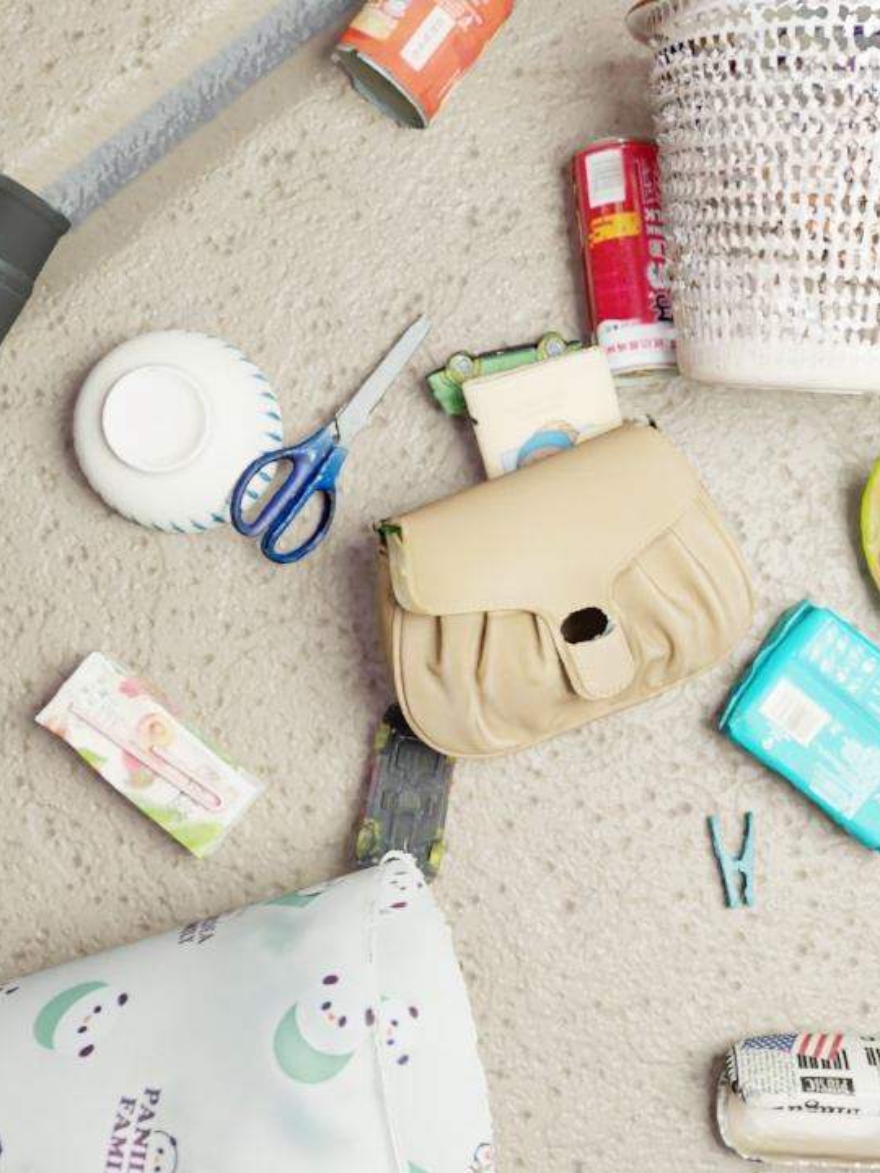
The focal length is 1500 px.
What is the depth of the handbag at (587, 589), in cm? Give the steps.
Opposite edges: (387, 666), (730, 529)
Real size ≈ 19.9 cm
Size in the image = sqrt((730 - 387)^2 + (666 - 529)^2) = 369 px
Distance = focal length * real size / size in the image = 1500 * 19.9 / 369 = 80.9 cm
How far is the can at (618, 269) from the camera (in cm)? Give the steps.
Opposite edges: (611, 139), (635, 373)
Real size ≈ 13.4 cm
Size in the image = sqrt((635 - 611)^2 + (373 - 139)^2) = 235 px
Distance = focal length * real size / size in the image = 1500 * 13.4 / 235 = 85.5 cm
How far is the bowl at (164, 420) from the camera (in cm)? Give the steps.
Opposite edges: (71, 431), (282, 431)
Real size ≈ 11.9 cm
Size in the image = 282 - 71 = 211 px
Distance = focal length * real size / size in the image = 1500 * 11.9 / 211 = 84.6 cm
